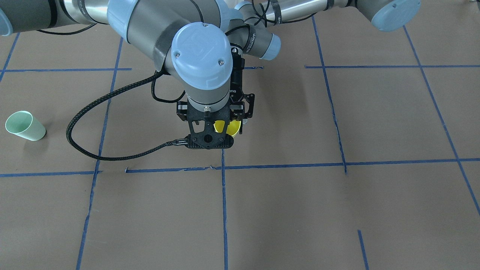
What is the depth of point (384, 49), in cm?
107.0
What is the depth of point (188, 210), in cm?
78.0
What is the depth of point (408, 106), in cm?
96.7
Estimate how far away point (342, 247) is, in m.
0.75
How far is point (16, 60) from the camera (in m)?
0.97
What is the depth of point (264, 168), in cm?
83.9
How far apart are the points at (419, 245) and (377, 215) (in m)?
0.14
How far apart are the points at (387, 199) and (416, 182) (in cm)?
12.2
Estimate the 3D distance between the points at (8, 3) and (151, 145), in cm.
48.2
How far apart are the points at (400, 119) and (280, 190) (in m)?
0.53
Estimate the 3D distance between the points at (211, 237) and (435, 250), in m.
0.66
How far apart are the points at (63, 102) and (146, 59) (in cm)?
32.8
